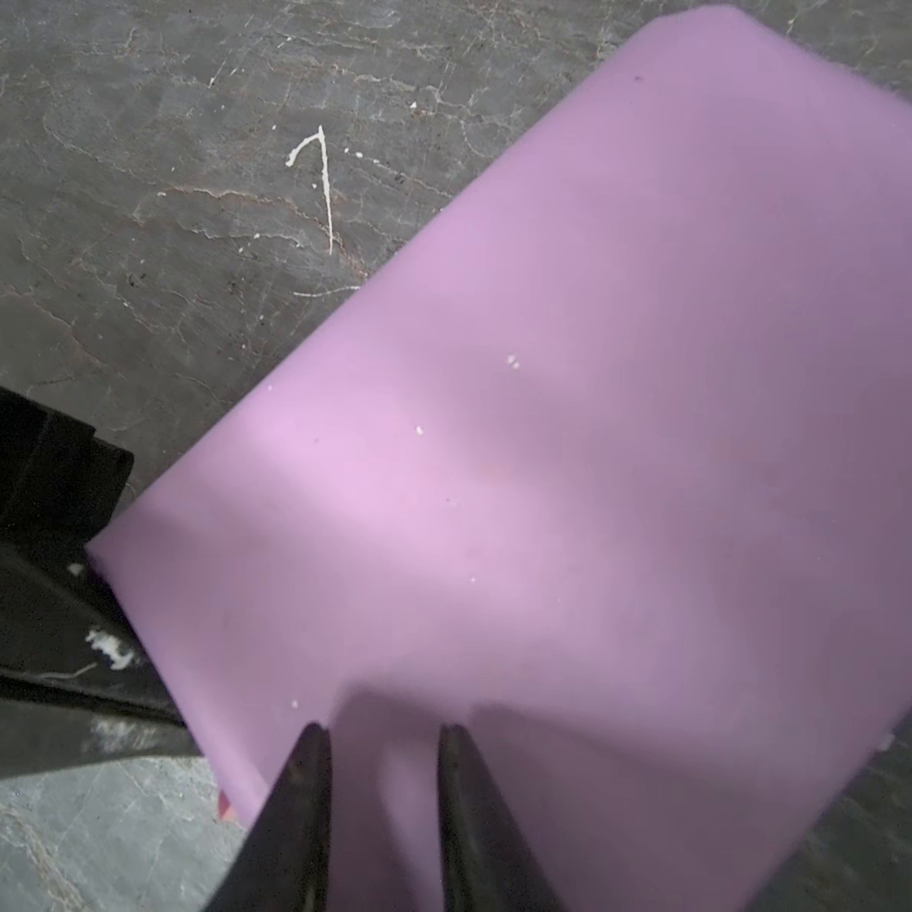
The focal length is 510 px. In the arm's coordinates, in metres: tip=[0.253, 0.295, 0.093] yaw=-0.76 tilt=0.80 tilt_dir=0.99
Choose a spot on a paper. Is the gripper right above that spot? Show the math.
Paper: at (641, 489)
Where the gripper would land: (384, 744)
Error right in the image ≈ 0.053 m
Error up in the image ≈ 0.045 m
Image right, in the arm's axes = (cos(yaw), sin(yaw)) = (cos(-0.76), sin(-0.76)) = (0.725, -0.689)
Image up, in the arm's axes = (-sin(yaw), cos(yaw)) = (0.689, 0.725)
Move = error right * image right + error up * image up = 0.053 * (0.725, -0.689) + 0.045 * (0.689, 0.725) = (0.069, -0.004) m
Target = tip + move = (0.253, 0.295) + (0.069, -0.004) = (0.322, 0.291) m
Length of the move = sqrt(0.069^2 + (-0.004)^2) = 0.069 m
Lined up (within 0.02 m)? 0.069 >= 0.02, so no
